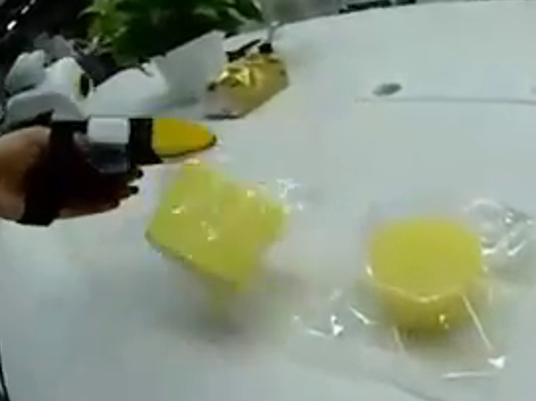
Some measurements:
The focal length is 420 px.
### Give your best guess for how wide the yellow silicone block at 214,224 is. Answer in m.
0.089 m.

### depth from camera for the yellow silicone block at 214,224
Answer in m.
0.312 m.

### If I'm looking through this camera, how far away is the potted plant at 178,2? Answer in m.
0.688 m.

